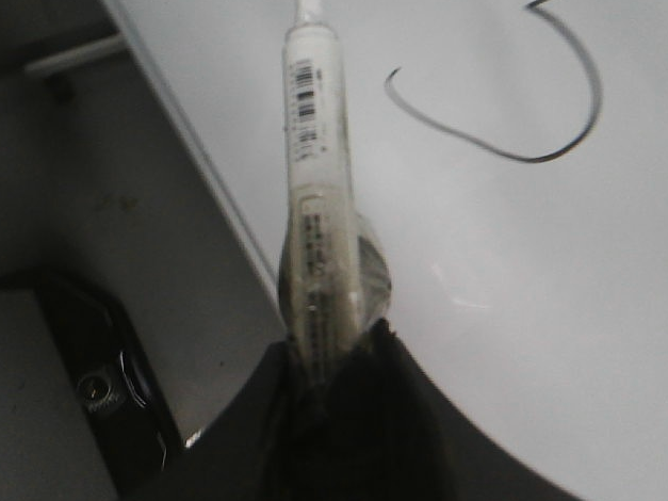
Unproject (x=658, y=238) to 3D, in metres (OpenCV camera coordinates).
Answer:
(0.140, -0.005, 0.230)

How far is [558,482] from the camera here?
0.904 feet

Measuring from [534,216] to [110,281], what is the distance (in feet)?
3.081

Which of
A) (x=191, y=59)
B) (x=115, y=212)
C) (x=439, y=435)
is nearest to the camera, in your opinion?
(x=439, y=435)

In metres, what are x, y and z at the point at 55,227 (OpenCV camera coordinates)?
(-0.553, -0.046, 1.044)

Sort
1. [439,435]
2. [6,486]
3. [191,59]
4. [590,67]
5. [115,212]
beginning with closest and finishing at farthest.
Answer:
[439,435]
[590,67]
[191,59]
[6,486]
[115,212]

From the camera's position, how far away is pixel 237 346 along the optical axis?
103.3cm

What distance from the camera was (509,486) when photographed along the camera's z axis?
65 mm

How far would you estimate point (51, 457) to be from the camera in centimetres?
69.1

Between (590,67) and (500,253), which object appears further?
(500,253)

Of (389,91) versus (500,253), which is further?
(389,91)

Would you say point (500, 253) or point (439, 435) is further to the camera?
point (500, 253)

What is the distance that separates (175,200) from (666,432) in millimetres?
1000

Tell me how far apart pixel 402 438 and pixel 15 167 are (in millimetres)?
1212

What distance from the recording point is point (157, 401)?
94.1cm

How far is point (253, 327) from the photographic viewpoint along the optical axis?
1047 millimetres

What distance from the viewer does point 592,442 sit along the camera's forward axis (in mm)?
261

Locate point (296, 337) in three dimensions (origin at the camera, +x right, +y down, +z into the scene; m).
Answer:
(-0.008, 0.018, 0.111)

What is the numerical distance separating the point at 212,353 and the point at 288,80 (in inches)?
37.79

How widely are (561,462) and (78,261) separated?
3.216 feet

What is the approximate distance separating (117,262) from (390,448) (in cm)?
105.9

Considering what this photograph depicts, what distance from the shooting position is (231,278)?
1066 mm

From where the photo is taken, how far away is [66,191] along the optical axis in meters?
1.072
